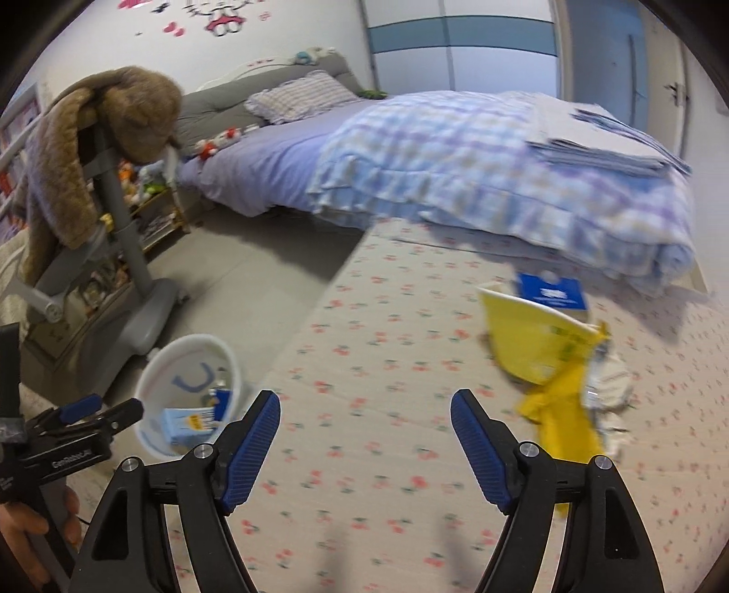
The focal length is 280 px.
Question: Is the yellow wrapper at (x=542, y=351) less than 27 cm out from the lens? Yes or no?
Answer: yes

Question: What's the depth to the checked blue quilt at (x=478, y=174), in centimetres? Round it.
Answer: approximately 32 cm

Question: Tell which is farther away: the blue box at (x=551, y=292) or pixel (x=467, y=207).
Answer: pixel (x=467, y=207)

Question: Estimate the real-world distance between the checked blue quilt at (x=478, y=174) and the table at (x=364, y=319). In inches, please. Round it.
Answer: approximately 10 in

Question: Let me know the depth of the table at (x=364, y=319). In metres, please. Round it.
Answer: approximately 0.32 m

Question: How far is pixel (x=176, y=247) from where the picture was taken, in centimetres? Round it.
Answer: approximately 130 cm

